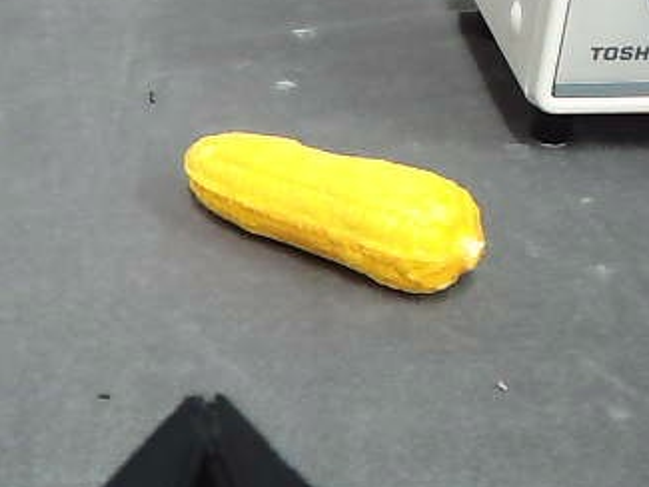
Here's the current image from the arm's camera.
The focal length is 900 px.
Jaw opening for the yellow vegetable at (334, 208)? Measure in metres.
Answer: approx. 0.040 m
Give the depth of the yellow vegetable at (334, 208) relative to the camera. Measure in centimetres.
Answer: approx. 34.3 cm
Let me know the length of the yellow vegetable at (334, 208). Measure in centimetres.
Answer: approx. 12.9 cm
